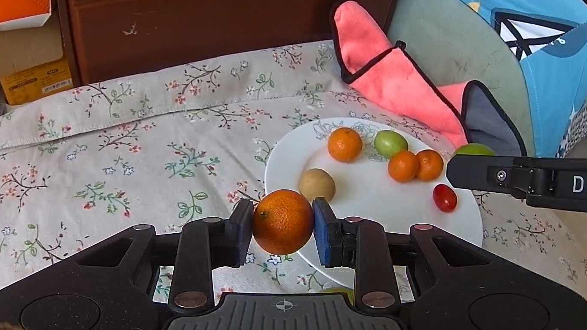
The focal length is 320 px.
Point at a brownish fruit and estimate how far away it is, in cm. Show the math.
Location: (316, 184)
Opposite edges: (298, 185), (335, 185)
Span in pixels = 335 - 298 = 37 px
Physical span ≈ 2.9 cm
Depth = focal length · physical span / span in pixels = 320 · 2.9 / 37 = 25.1 cm
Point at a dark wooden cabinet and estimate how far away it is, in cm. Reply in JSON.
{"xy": [220, 3], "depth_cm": 32.3}
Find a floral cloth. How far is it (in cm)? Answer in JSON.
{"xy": [113, 158], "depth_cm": 26.2}
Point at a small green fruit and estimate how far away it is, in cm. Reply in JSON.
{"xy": [390, 142], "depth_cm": 30.3}
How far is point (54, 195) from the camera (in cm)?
21.5
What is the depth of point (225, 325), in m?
0.053
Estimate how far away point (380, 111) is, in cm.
40.1
